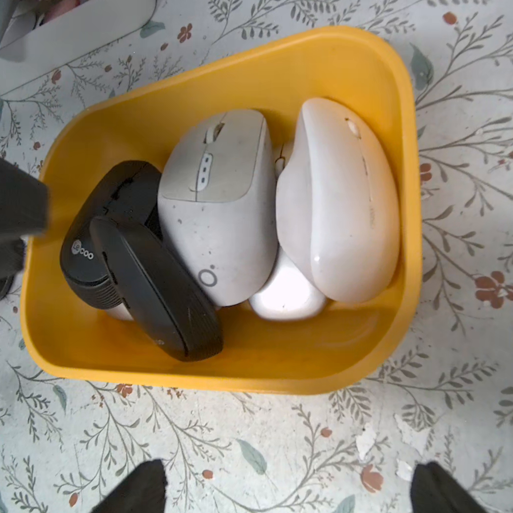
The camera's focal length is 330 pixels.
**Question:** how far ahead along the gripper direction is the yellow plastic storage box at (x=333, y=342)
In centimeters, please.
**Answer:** 10.4 cm

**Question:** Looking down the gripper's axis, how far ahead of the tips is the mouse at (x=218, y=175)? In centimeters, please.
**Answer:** 12.1 cm

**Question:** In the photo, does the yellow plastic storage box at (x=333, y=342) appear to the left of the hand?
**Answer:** no

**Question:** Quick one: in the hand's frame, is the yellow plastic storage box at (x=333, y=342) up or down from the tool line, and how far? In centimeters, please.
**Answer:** down 2.8 cm

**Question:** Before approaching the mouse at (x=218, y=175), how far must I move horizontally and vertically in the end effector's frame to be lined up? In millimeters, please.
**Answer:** left 40 mm / up 60 mm

